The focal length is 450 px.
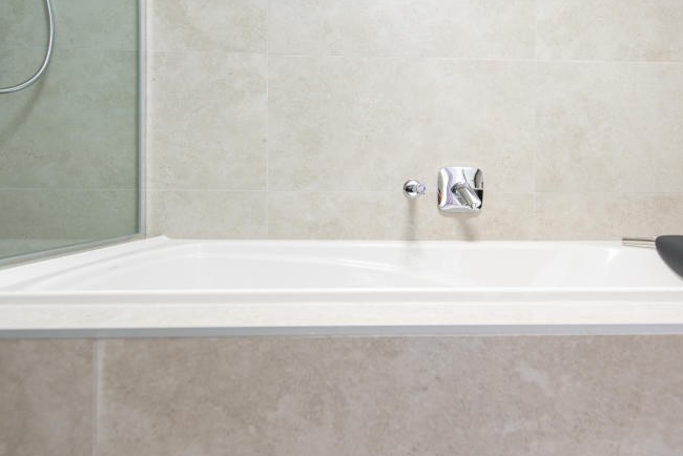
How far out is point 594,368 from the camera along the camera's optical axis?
0.52 m

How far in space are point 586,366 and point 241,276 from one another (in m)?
0.92

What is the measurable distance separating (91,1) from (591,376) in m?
1.40

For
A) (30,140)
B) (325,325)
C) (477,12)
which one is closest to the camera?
(325,325)

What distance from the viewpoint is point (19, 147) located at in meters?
1.02

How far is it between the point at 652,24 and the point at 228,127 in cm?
135

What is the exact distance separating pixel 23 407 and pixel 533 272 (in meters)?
1.11

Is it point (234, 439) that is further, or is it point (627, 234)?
point (627, 234)

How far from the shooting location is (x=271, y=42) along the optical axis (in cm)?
135

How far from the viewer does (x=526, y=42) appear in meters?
1.31

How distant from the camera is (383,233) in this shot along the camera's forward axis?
1.39 m

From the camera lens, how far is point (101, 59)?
49.5 inches

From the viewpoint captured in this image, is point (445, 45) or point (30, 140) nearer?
point (30, 140)

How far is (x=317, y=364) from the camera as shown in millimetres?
545

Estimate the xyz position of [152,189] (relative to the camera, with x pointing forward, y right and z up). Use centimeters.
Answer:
(142, -56, 12)

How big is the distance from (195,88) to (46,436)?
41.2 inches

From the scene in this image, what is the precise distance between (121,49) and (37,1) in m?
0.26

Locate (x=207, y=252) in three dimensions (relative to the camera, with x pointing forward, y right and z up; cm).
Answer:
(129, -36, -6)

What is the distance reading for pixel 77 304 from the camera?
66 cm

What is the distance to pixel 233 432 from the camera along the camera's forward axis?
1.81 ft

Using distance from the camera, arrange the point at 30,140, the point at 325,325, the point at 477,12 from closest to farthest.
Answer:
1. the point at 325,325
2. the point at 30,140
3. the point at 477,12

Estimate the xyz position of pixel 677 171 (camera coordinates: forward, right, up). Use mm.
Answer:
(1333, 1067, 178)

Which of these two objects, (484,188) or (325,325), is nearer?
(325,325)
